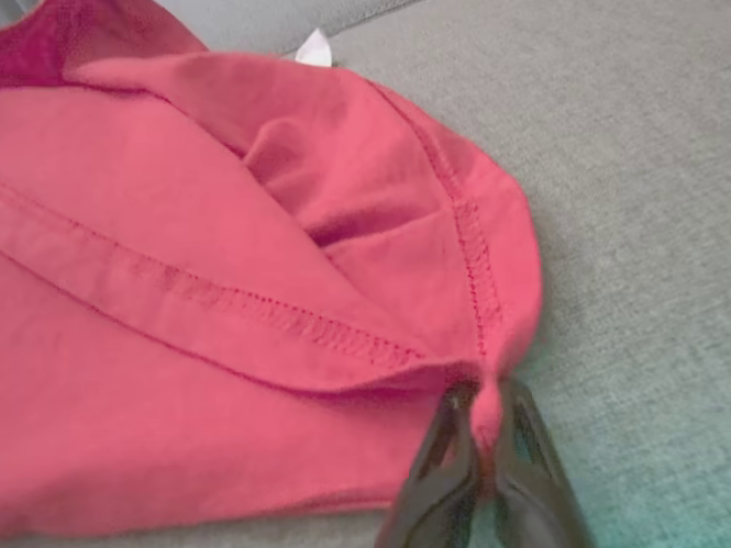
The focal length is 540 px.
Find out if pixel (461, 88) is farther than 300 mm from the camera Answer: no
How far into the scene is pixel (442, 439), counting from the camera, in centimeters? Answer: 8.7 cm
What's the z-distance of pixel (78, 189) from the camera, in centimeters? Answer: 18.2 cm
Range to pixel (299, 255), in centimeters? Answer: 13.7 cm
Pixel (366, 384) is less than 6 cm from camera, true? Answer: no
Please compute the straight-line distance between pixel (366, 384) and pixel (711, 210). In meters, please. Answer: 0.086 m
